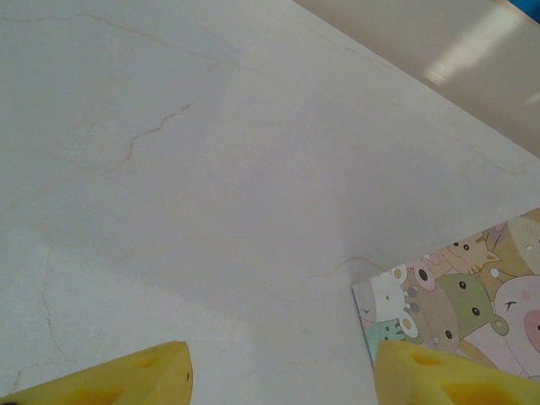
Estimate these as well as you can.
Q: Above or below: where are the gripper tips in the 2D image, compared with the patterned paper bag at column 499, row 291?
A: Below.
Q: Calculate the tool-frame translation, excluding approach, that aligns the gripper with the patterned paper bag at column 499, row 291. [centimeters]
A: Right: 13 centimeters; down: 7 centimeters.
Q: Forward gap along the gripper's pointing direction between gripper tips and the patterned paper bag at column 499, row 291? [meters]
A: ~0.12 meters.
